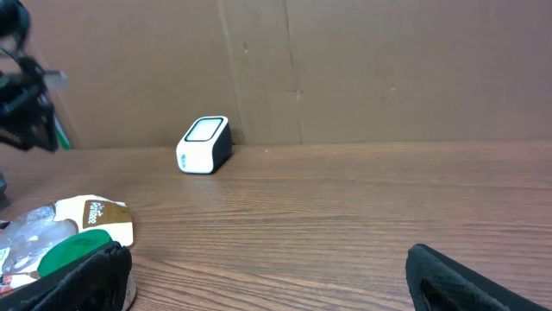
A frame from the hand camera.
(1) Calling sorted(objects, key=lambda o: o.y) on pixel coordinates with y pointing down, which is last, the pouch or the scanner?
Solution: the pouch
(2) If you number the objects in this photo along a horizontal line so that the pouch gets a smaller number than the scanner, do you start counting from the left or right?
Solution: left
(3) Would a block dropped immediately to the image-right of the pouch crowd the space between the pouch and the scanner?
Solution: yes
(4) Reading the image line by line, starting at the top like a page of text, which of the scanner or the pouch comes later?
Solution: the pouch
